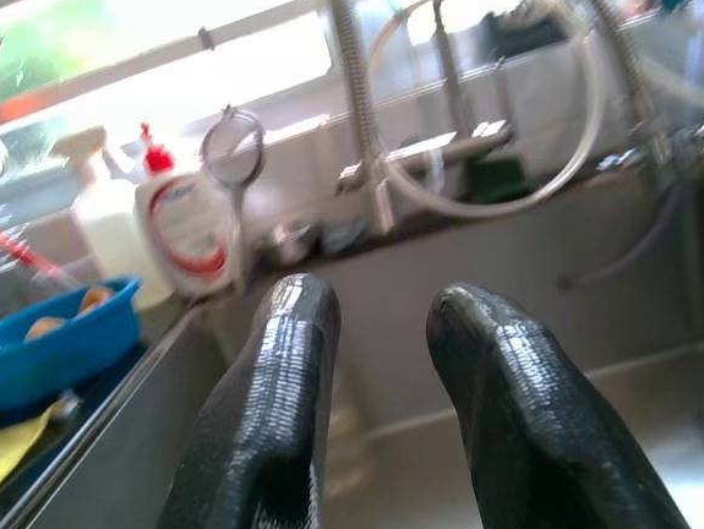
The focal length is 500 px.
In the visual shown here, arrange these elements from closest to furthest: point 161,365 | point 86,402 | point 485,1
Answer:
point 86,402, point 161,365, point 485,1

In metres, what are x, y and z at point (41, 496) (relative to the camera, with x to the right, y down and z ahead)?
(-0.169, 0.126, 0.266)

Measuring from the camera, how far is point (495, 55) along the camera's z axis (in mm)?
536

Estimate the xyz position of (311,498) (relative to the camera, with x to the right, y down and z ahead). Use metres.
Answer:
(-0.005, 0.029, 0.061)

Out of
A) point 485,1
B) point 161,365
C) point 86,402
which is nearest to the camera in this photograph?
point 86,402

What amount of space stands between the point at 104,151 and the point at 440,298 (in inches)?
20.59

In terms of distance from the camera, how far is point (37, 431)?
0.324 m

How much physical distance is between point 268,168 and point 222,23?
15.8cm

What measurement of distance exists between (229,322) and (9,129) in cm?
33.9

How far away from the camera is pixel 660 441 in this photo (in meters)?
0.445

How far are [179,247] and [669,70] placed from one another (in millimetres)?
515

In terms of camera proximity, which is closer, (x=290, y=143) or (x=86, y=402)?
(x=86, y=402)

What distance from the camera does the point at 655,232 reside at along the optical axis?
0.496 m

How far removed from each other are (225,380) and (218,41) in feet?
1.774

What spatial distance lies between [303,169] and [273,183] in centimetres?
3.5

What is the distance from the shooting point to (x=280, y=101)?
595 mm

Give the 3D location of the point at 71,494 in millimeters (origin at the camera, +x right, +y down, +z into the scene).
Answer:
(-161, 132, 281)

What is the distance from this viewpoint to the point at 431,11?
463 millimetres

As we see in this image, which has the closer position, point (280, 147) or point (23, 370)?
point (23, 370)

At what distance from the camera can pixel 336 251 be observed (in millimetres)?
512

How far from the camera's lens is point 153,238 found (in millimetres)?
511

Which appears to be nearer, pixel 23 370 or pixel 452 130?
pixel 23 370

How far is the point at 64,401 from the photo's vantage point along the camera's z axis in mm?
348
